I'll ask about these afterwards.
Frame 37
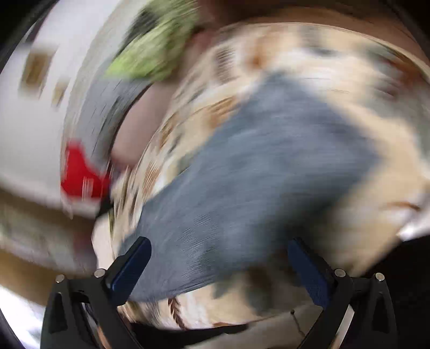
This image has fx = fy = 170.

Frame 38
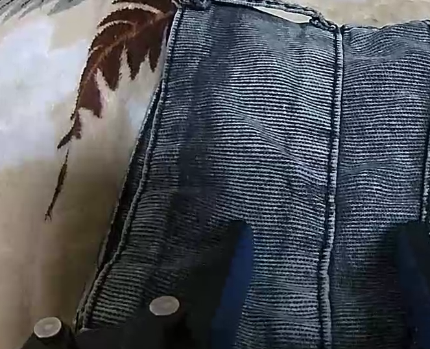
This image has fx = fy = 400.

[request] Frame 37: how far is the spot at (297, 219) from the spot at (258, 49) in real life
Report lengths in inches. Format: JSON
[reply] {"result_in": 12.3}
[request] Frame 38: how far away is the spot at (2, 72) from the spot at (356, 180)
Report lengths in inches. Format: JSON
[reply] {"result_in": 7.2}
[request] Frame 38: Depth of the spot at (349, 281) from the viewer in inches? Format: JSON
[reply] {"result_in": 4.6}
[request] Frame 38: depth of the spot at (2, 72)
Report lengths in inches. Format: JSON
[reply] {"result_in": 7.4}
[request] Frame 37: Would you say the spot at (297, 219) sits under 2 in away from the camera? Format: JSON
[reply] {"result": false}
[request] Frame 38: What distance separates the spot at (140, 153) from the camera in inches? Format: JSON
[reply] {"result_in": 5.9}
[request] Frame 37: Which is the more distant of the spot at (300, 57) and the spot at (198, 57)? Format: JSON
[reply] {"result": "spot at (198, 57)"}
